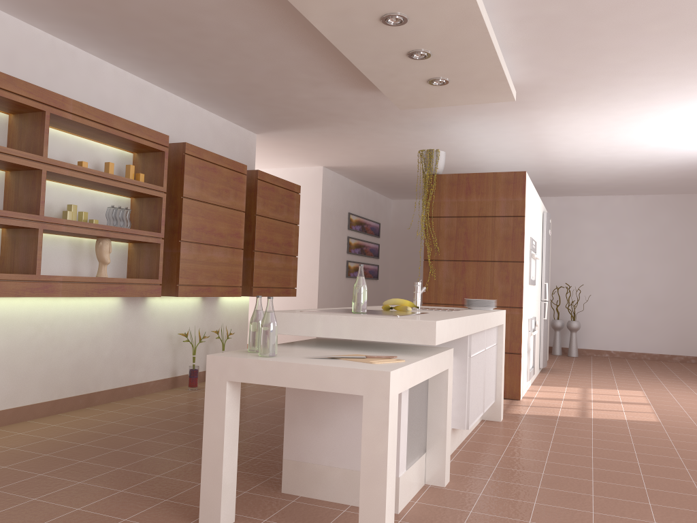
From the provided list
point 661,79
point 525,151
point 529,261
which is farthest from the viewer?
point 525,151

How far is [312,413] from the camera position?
2.65 meters

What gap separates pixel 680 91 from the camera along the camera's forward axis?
4.58 meters

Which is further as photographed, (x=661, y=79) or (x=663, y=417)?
(x=663, y=417)

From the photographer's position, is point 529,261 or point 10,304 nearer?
point 10,304

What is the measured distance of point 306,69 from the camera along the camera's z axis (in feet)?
14.5

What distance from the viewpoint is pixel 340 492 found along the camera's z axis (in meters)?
2.58

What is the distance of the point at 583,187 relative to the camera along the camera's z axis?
8788 mm

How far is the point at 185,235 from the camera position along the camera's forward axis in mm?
4699

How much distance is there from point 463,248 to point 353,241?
3.66 meters

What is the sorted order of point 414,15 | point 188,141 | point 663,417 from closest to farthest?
point 414,15
point 663,417
point 188,141

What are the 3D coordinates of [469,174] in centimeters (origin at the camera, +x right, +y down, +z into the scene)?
(110, -79, 549)

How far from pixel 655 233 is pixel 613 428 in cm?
583

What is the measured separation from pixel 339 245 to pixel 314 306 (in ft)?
3.59

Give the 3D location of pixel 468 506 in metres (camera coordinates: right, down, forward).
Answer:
(0.52, 1.05, 2.60)

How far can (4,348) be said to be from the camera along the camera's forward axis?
368cm

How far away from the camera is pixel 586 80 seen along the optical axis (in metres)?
4.41

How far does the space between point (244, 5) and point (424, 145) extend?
3.47 m

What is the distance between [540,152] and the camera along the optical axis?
670 cm

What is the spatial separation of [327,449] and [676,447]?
2.46 meters

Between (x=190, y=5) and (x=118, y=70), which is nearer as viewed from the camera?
(x=190, y=5)

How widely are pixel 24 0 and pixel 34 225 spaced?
1.30 meters

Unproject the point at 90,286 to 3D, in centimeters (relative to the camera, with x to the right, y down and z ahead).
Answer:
(-163, 16, 382)
